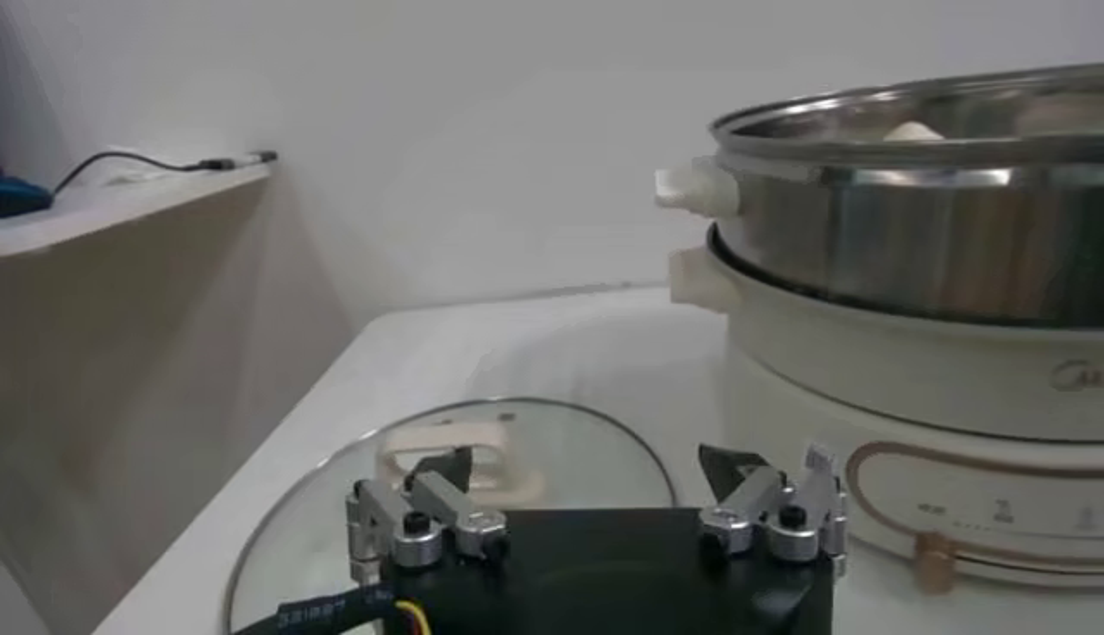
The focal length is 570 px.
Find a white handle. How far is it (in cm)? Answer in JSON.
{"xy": [696, 185], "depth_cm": 31.5}
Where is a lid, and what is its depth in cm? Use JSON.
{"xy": [561, 458], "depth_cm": 41.5}
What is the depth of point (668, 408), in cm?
46.2
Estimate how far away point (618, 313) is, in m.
0.649
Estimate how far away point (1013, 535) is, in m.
0.255
